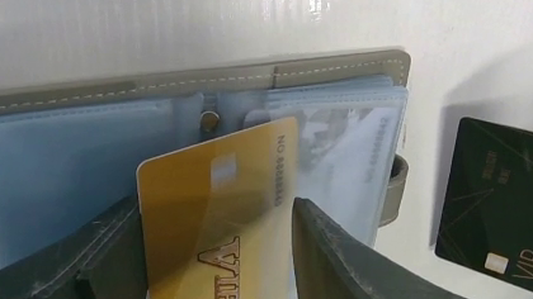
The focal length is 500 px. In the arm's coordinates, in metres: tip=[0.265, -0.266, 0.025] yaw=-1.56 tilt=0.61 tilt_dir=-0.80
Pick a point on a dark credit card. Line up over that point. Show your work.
Dark credit card: at (523, 188)
Spot straight below the gripper: (218, 203)
Offset right in the image ≈ 0.124 m
Offset up in the image ≈ -0.020 m, ignoring height (the point only appears above the landing spot because of the viewpoint)
Image right, in the arm's axes = (cos(yaw), sin(yaw)) = (cos(-1.56), sin(-1.56)) = (0.011, -1.000)
Image up, in the arm's axes = (-sin(yaw), cos(yaw)) = (1.000, 0.011)
Move = offset right × image right + offset up × image up = 0.124 × (0.011, -1.000) + (-0.020) × (1.000, 0.011) = (-0.019, -0.124) m
Goal = tip + move = (0.265, -0.266) + (-0.019, -0.124) = (0.246, -0.390) m
Distance to move = √((-0.019)² + (-0.124)²) = 0.125 m
Lined up before the move (within 0.02 m)? 0.125 ≥ 0.02, so no
